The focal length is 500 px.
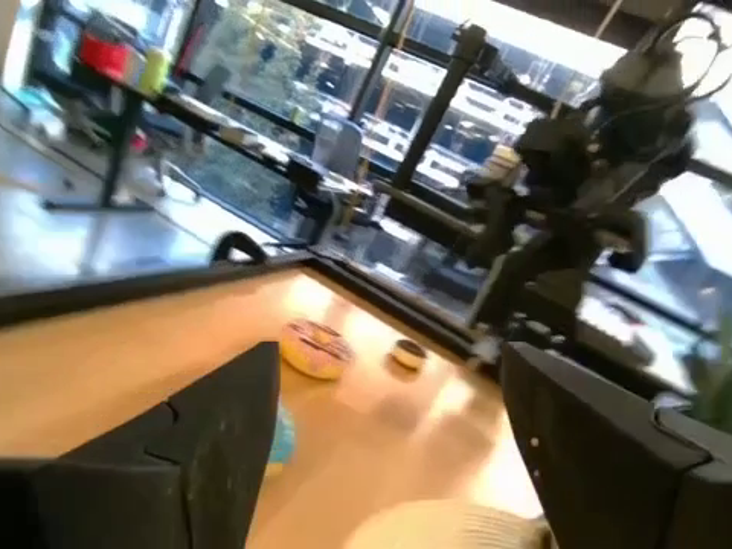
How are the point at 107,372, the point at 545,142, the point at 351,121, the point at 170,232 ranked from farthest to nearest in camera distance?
the point at 351,121 > the point at 170,232 > the point at 545,142 > the point at 107,372

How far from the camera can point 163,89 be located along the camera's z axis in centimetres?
258.9

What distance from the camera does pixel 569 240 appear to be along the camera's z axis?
439mm

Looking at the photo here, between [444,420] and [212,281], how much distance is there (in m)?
0.316

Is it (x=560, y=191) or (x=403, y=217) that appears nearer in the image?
(x=560, y=191)

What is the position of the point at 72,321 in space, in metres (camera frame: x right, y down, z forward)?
(-0.247, 0.039, 0.397)

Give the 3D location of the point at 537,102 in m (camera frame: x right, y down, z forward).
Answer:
(0.453, -0.455, 1.339)

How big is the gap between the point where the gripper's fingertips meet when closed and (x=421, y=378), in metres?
0.530

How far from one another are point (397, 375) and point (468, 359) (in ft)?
0.670

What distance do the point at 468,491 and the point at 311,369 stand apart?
183mm

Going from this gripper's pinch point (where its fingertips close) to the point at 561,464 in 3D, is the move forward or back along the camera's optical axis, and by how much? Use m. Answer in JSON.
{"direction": "back", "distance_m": 0.034}

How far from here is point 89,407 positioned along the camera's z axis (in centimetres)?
32.2

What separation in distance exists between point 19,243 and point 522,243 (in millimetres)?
2516

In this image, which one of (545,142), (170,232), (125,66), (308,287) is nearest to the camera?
(545,142)

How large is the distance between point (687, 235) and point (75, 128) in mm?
4754

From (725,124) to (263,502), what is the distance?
11.627 ft

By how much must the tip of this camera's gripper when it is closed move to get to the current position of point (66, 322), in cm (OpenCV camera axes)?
(-25.2, 2.0, 28.1)

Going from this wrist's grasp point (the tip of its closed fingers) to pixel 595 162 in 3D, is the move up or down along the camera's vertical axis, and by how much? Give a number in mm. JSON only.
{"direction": "up", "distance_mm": 122}

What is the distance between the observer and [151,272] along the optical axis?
0.509 metres

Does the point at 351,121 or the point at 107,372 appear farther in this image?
the point at 351,121

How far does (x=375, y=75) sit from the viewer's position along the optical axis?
3484 mm

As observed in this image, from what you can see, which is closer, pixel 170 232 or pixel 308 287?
pixel 308 287

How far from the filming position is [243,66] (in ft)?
12.317

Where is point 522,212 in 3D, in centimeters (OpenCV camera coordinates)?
(15.1, -6.0, 49.1)

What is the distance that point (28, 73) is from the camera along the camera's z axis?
4.333 meters

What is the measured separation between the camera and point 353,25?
3489 mm

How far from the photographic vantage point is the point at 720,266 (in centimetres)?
306.7
